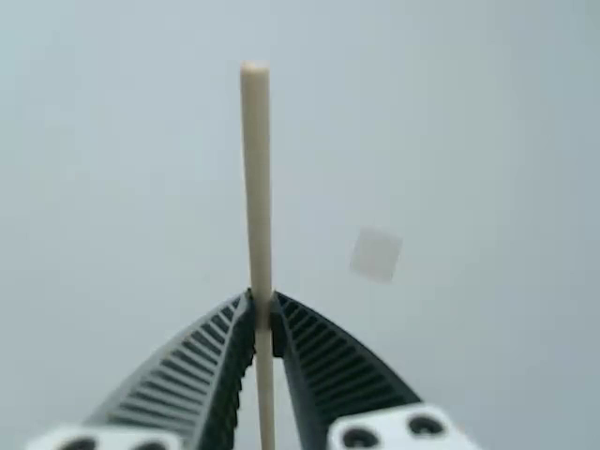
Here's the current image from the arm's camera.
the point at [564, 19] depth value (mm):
412
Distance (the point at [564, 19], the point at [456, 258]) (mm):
255
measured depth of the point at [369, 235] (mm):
398
